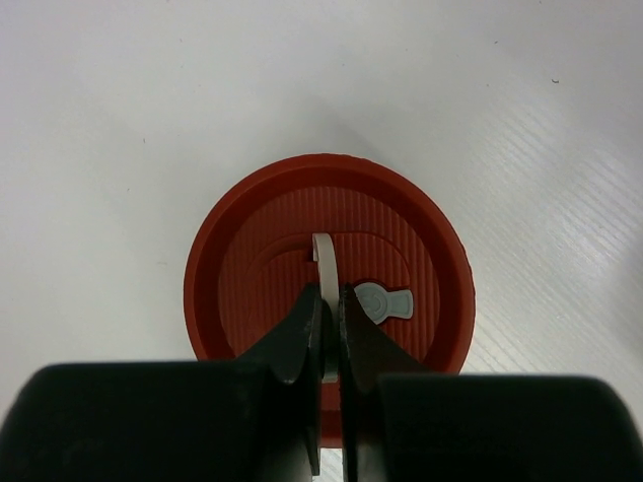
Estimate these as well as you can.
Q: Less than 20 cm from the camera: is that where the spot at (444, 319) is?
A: yes
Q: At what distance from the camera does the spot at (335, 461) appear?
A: 21.4 cm.
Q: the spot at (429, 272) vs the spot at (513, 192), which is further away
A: The spot at (513, 192) is further away.
